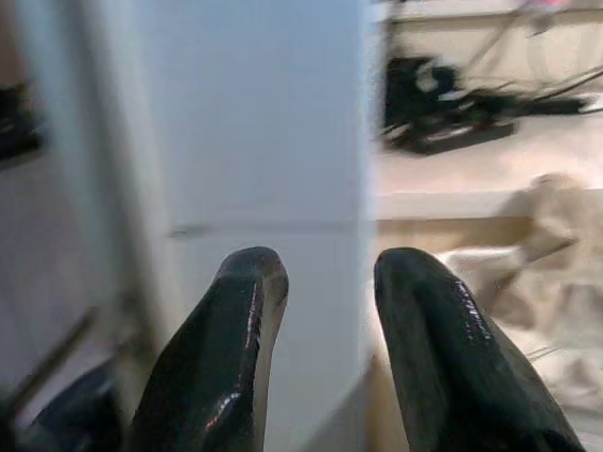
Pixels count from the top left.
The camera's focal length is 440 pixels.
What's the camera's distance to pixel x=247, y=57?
0.23 metres
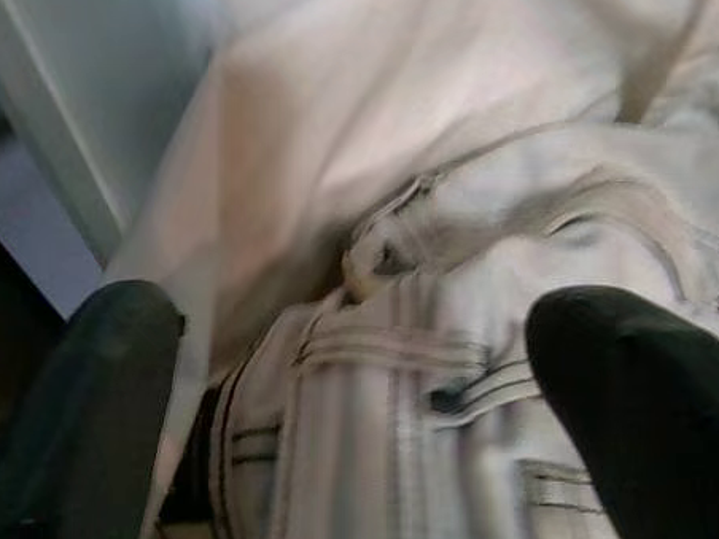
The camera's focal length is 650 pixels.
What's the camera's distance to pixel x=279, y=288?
0.19 metres
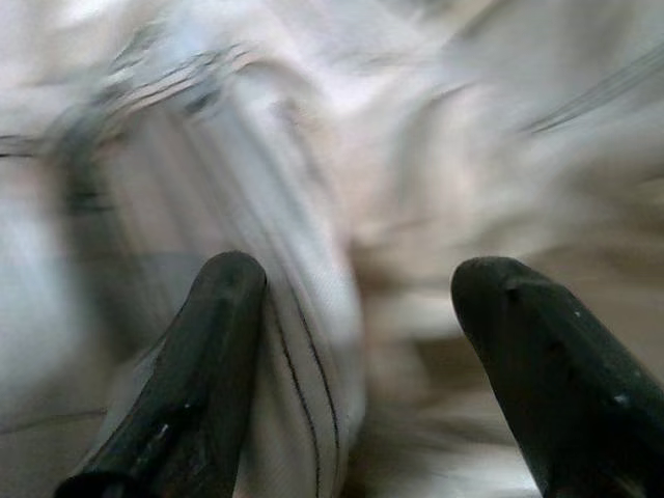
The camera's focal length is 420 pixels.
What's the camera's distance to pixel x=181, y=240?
0.11 metres
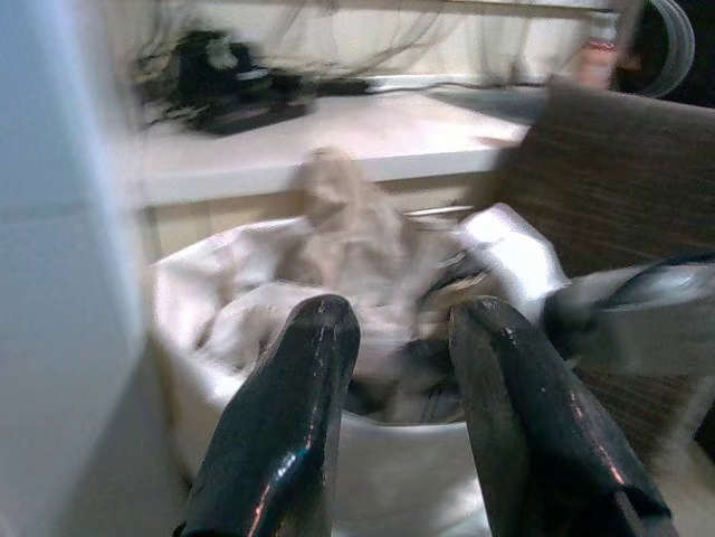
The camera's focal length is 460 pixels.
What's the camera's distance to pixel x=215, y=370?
0.32 metres
